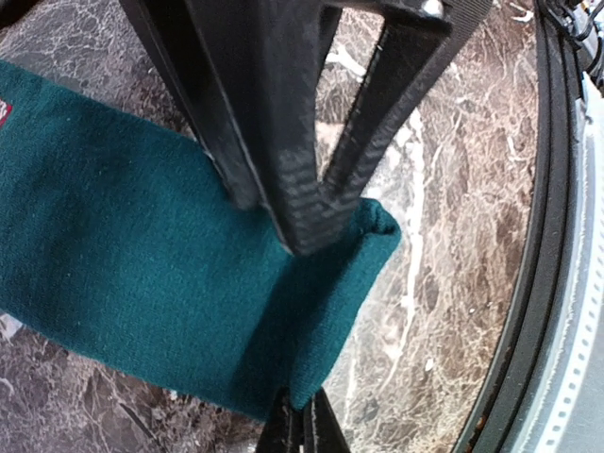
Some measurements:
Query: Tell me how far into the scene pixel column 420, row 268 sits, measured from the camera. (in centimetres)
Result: Looks like 13.0 centimetres.
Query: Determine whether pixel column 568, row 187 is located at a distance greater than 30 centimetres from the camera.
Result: no
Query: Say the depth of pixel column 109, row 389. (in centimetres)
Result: Pixel column 109, row 389 sits about 9.2 centimetres away.
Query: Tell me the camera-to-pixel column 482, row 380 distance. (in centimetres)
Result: Roughly 13.4 centimetres from the viewpoint.
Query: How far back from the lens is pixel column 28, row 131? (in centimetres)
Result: Pixel column 28, row 131 sits about 8.8 centimetres away.
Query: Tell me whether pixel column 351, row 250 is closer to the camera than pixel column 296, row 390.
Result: no
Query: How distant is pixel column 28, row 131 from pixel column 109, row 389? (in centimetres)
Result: roughly 9.8 centimetres
